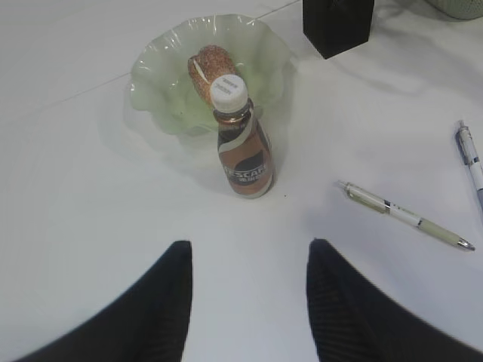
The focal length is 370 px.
Laterally, the plate at pixel (162, 98) lies away from the gripper tips by 0.117 m left.
The forward distance from the fingertips along the tool axis to the plate at pixel (162, 98) is 0.422 m.
Measured from the fingertips, the coffee at pixel (243, 151) is 0.246 m away.
